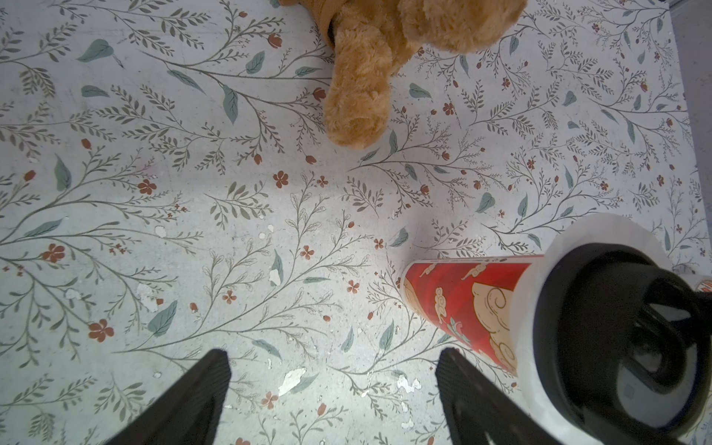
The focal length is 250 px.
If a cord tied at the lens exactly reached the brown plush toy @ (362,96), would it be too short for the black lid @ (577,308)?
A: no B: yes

A

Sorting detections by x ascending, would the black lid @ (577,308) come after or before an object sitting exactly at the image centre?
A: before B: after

B

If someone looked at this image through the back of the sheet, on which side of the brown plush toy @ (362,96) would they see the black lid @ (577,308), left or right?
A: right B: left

B

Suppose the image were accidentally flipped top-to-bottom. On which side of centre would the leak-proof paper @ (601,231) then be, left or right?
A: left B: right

B

